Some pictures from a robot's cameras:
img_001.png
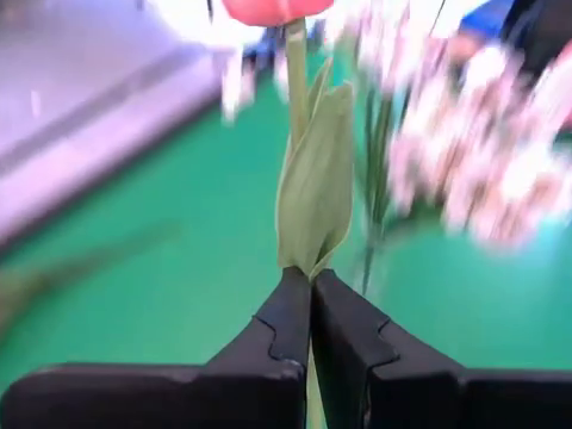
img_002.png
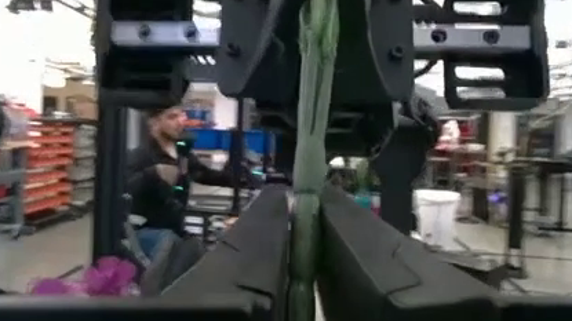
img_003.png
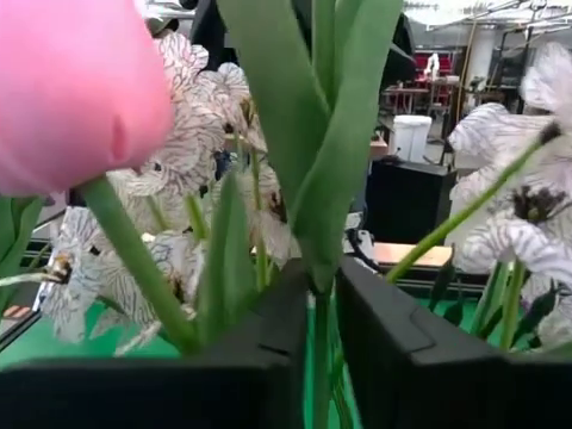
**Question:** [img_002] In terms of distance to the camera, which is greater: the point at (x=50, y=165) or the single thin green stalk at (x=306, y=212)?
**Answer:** the point at (x=50, y=165)

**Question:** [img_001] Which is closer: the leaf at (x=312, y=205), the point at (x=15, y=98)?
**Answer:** the leaf at (x=312, y=205)

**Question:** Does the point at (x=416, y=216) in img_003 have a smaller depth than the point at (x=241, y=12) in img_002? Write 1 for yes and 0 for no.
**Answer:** 0

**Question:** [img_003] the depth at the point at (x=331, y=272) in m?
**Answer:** 0.10 m

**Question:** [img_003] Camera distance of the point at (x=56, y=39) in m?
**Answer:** 0.07 m

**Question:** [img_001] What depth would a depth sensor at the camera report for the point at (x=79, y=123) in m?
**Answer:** 1.86 m

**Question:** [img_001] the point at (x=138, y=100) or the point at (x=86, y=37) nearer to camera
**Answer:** the point at (x=138, y=100)

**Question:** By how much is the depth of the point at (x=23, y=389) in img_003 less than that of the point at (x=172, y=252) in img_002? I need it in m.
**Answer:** 0.20 m

